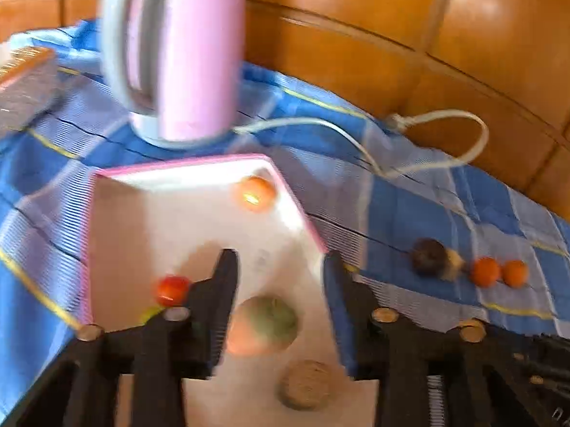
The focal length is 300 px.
- Measure how far the tray at column 146, row 229 and the pink kettle at column 184, row 41 are from each other. (Unit: m) Just the number.
= 0.183
- Measure how far the red tomato at column 172, row 288 and the brown round fruit at column 306, row 383 are from each other. (Unit: m) Just the number.
= 0.110
- Would the orange fruit at column 256, row 192 make it through a 0.02 meters-wide passage? True or false?
= false
- Distance from camera: which is greater, the tray or the red tomato?
= tray
- closer to camera: the orange fruit at column 256, row 192 or the brown round fruit at column 306, row 383?
= brown round fruit
- Camera-to-pink kettle range in m? Just the number.
= 0.259
